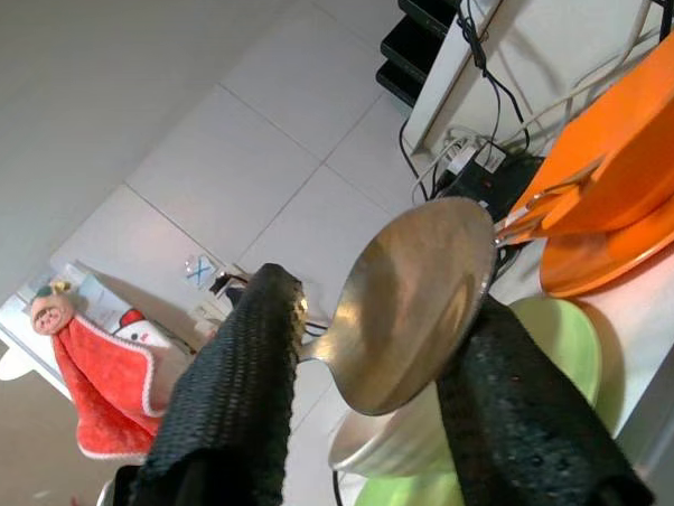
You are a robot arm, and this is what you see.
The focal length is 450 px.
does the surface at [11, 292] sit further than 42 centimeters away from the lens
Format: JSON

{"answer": true}

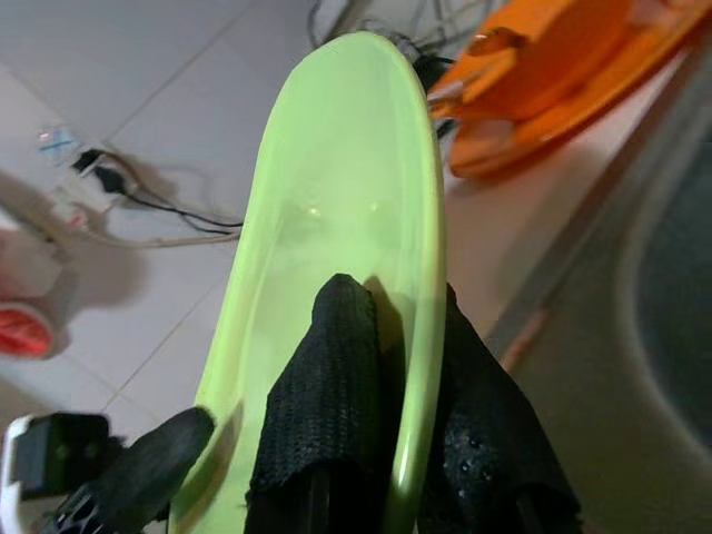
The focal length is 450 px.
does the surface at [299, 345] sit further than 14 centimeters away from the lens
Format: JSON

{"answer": false}

